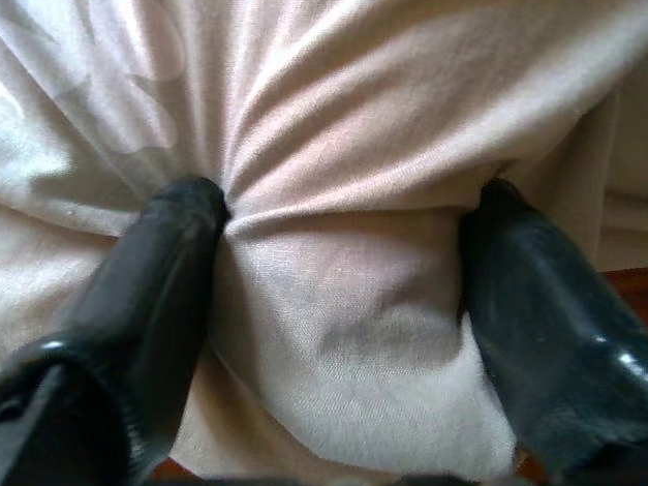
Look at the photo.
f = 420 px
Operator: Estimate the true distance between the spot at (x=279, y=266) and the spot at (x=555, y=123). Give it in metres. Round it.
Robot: 0.05 metres
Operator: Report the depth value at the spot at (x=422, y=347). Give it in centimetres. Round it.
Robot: 8 centimetres
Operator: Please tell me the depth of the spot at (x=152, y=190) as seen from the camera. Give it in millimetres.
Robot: 86 millimetres
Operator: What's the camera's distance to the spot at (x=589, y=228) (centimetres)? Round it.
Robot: 9 centimetres
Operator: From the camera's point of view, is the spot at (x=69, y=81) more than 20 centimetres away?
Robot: no
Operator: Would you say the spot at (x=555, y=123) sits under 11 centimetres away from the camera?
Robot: yes
